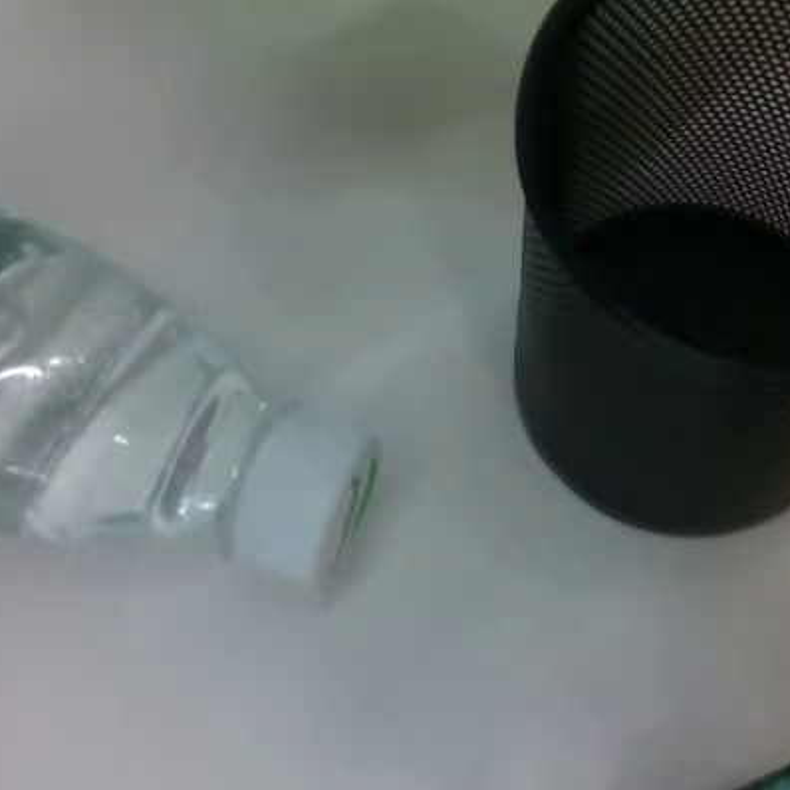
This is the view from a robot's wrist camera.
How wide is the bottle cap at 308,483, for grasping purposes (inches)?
Roughly 1.0 inches.
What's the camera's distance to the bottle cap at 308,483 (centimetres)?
Roughly 22.3 centimetres.
